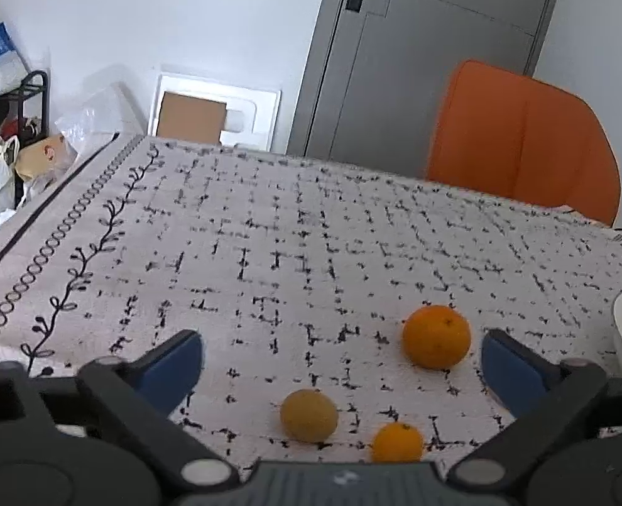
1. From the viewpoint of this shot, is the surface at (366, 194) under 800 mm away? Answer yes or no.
yes
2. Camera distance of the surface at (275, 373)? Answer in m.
It's about 0.253 m away.
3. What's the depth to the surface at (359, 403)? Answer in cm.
Approximately 24.6 cm.
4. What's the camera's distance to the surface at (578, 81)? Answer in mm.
About 1347 mm.
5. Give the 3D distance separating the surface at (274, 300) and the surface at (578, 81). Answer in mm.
I get 1539 mm.
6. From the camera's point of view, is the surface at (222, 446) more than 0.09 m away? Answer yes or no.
yes
